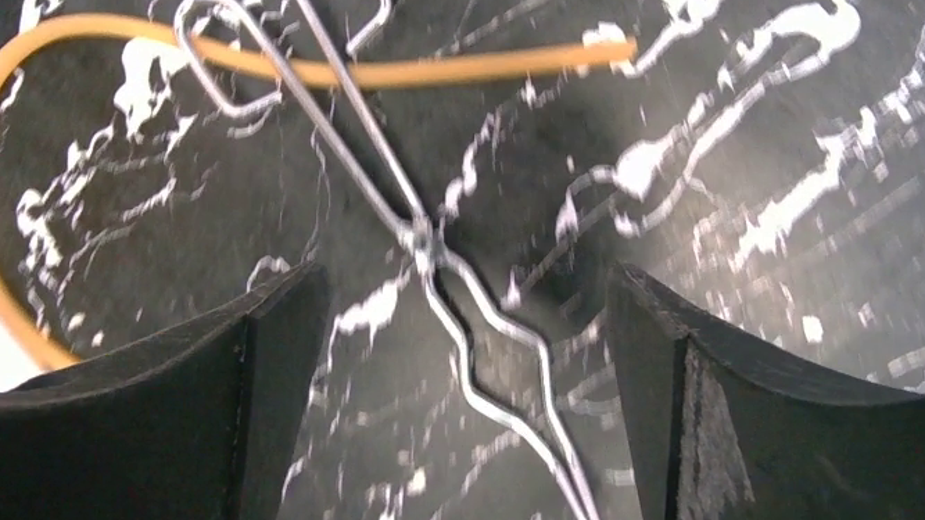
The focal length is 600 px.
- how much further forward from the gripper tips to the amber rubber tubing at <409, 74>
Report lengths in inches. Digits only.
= 3.5
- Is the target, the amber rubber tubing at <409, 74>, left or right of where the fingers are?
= left
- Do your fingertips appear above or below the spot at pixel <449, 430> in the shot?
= above
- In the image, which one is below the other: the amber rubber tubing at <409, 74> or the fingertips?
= the fingertips
